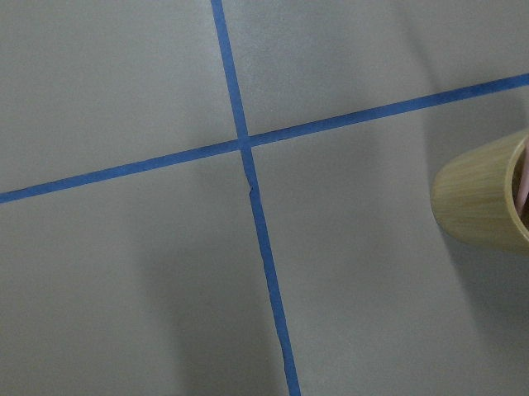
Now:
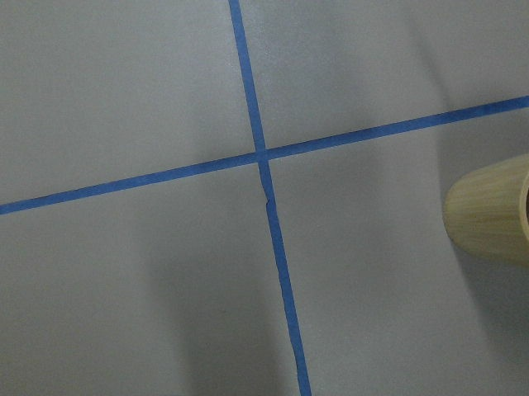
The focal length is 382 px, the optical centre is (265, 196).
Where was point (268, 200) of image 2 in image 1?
[251, 188]
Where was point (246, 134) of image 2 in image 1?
[228, 120]
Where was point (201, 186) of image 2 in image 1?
[182, 176]
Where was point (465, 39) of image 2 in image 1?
[452, 18]
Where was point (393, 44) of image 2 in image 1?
[377, 25]
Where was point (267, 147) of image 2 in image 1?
[249, 133]
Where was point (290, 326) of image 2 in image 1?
[276, 317]
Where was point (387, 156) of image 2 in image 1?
[373, 141]
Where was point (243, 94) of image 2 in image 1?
[224, 79]
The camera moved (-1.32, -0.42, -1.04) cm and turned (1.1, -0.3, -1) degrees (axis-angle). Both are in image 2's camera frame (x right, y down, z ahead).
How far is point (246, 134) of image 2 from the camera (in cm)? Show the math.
In image 1: (228, 120)
Lens distortion: small
Without the rotation = (228, 120) rotated by (-1.1, 0.3, 1) degrees = (231, 127)
Disparity in x = 231 - 246 = -15 px
Pixels from centre = 231 - 265 = -34 px
Depth = (focal length * move right - pixels from centre * move ahead) / disparity = (382 * (-1.32) - (-34) * (-1.04)) / (-15) = (-504.24 - 35.36) / (-15) = -539.6 / (-15) = 36.0 cm
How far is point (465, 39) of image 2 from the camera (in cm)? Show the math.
In image 1: (452, 18)
Lens distortion: small
Without the rotation = (452, 18) rotated by (-1.1, 0.3, 1) degrees = (456, 30)
Disparity in x = 456 - 465 = -9 px, too small to triangulate
Estimated depth: about 35.1 cm
